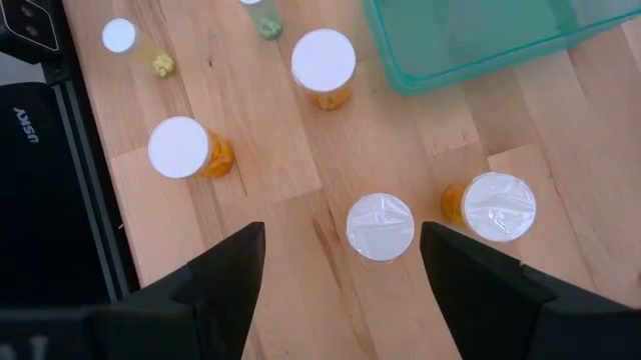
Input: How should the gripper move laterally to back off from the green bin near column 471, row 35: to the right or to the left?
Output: left
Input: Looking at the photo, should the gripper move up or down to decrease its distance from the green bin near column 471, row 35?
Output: up
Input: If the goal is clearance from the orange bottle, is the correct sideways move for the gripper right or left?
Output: left
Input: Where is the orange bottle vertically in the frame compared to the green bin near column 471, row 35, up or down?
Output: down
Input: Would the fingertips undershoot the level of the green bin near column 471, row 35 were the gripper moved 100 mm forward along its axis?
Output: yes
